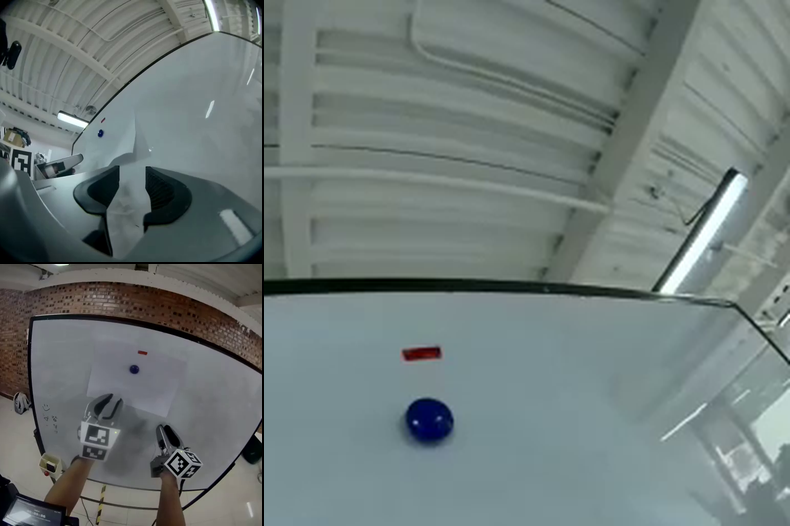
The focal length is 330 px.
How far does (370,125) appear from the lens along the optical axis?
1199 mm

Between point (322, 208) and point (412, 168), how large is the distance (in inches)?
15.74

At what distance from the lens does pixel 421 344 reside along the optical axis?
0.743 feet

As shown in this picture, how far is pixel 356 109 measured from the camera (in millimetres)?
1144

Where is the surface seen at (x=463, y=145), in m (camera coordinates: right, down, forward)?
(-0.246, -0.496, 1.439)

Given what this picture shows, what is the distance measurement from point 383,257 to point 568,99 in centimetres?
109.7

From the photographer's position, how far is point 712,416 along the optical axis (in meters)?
0.314

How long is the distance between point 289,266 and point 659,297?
4.270 feet

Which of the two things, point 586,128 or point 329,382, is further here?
point 586,128

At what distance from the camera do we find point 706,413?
1.022ft

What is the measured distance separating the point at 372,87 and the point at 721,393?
1.328m

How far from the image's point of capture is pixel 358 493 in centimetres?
11.9

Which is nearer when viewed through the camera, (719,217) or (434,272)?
(434,272)

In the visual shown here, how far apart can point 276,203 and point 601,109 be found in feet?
4.857

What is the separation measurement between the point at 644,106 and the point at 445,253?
1185mm

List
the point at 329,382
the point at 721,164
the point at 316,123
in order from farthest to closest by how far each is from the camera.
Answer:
the point at 721,164
the point at 316,123
the point at 329,382

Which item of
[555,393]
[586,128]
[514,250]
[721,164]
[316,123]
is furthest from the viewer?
[721,164]

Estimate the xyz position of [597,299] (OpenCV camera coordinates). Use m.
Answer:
(0.083, 0.041, 0.408)

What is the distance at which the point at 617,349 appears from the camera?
1.094 feet

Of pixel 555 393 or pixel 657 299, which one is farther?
pixel 657 299

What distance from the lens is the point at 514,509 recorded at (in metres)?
0.148

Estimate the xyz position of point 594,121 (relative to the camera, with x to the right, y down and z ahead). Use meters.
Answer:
(0.333, -0.677, 1.696)

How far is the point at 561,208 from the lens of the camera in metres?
1.921
